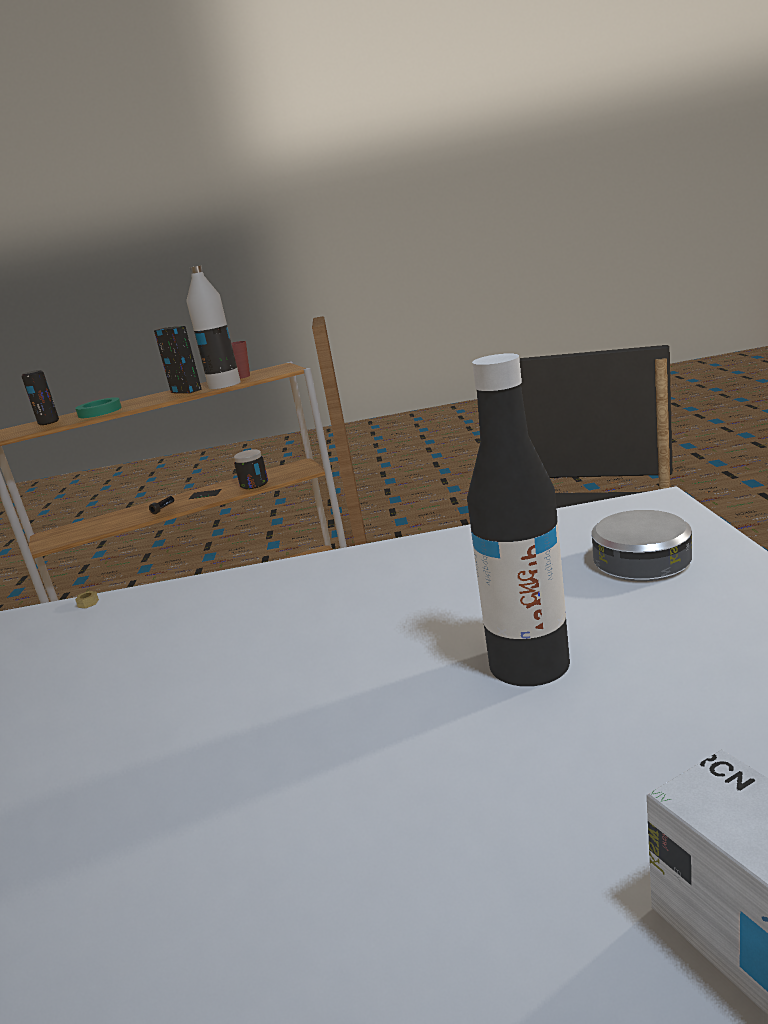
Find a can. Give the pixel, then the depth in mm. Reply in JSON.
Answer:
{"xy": [642, 545], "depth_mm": 630}

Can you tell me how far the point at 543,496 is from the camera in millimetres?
486

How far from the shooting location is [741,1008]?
30.6 centimetres

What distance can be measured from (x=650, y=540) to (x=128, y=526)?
5.322 feet

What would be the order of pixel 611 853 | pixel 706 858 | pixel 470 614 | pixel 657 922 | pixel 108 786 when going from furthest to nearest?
pixel 470 614 > pixel 108 786 > pixel 611 853 > pixel 657 922 > pixel 706 858

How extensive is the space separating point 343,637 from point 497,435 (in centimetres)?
24.9

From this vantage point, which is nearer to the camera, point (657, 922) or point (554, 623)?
point (657, 922)

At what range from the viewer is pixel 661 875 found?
338 millimetres

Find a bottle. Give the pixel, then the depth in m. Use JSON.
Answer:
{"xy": [515, 536], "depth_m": 0.488}

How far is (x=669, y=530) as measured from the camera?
0.647 m

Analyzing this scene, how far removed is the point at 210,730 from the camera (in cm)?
54.6

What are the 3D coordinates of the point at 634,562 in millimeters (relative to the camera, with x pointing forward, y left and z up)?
(634, -215, -43)

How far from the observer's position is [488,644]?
54.4 centimetres

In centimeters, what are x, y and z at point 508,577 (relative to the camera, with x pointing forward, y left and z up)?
(50.1, -8.4, -4.4)

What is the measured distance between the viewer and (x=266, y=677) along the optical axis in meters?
0.600

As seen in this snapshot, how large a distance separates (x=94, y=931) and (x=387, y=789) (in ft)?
0.581

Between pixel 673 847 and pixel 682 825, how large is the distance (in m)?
0.018

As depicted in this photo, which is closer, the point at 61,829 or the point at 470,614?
the point at 61,829

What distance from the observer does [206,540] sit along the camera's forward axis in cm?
349.9
